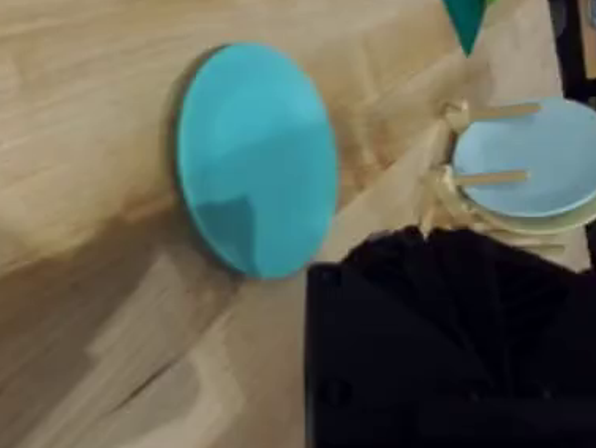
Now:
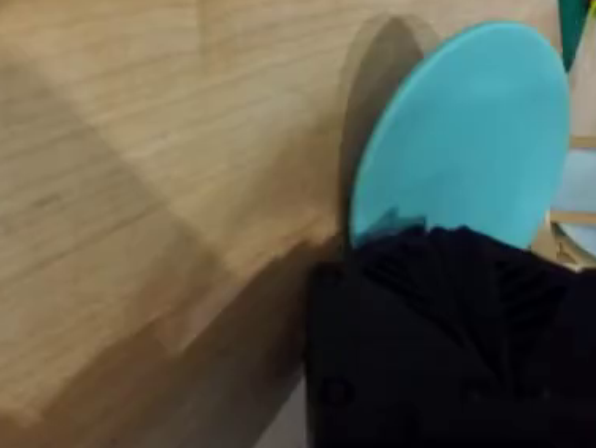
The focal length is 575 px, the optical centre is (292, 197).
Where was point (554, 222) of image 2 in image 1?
[458, 187]
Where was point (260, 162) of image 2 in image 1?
[88, 156]
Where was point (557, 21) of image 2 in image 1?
[444, 13]
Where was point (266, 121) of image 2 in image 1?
[90, 127]
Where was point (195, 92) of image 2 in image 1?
[20, 114]
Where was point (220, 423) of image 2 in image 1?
[80, 337]
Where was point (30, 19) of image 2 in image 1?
out of view
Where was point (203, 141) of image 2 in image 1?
[32, 145]
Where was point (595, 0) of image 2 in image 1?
out of view
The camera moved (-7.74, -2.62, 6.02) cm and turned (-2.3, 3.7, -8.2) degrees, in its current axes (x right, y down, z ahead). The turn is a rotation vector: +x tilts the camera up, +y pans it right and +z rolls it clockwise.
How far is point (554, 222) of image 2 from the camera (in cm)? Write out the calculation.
Same point in image 1: (458, 187)
Lens distortion: small
With the camera's turn undone = (458, 187) rotated by (2.3, -3.7, 8.2) degrees = (420, 185)
Parallax in x = 420 - 554 = -134 px
Pixels from centre = 420 - 292 = 128 px
Depth = (focal length × move right - pixels from centre × move ahead) / parallax = (575 × (-7.74) - 128 × 6.02) / (-134) = (-4450.5 - 770.56) / (-134) = -5221.06 / (-134) = 39.0 cm
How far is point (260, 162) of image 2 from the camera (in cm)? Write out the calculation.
Same point in image 1: (88, 156)
Lens distortion: small
With the camera's turn undone = (88, 156) rotated by (2.3, -3.7, 8.2) degrees = (54, 99)
Parallax in x = 54 - 260 = -206 px
Pixels from centre = 54 - 292 = -238 px
Depth = (focal length × move right - pixels from centre × move ahead) / parallax = (575 × (-7.74) - (-238) × 6.02) / (-206) = (-4450.5 - (-1432.76)) / (-206) = -3017.74 / (-206) = 14.6 cm
